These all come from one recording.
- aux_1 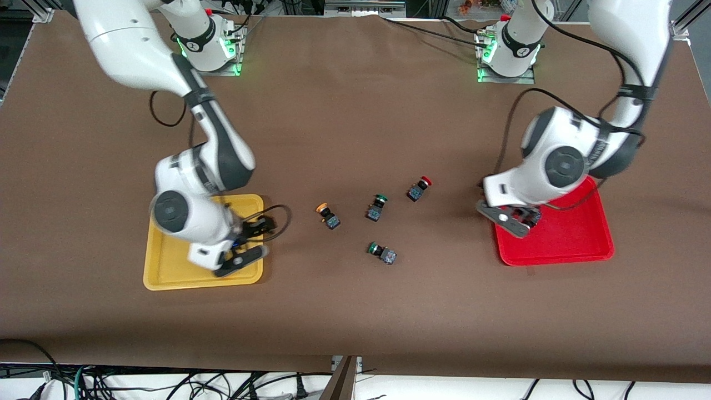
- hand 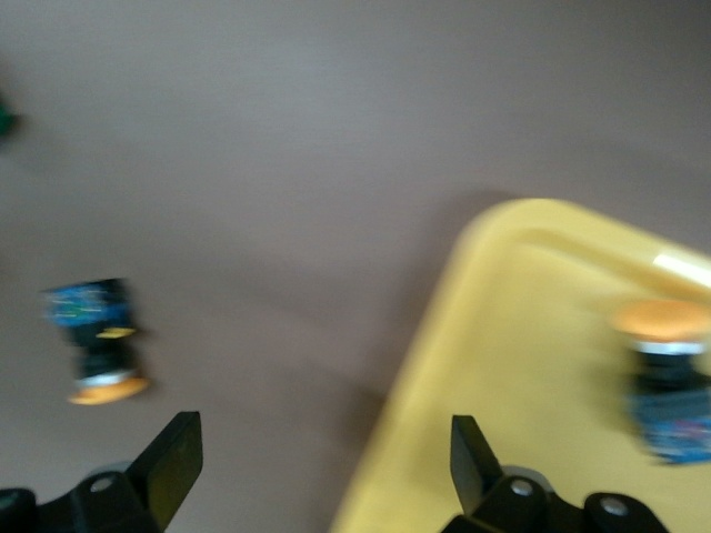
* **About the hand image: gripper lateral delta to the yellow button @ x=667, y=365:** 16.5 cm right
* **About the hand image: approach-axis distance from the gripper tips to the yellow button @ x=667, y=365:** 4.8 cm
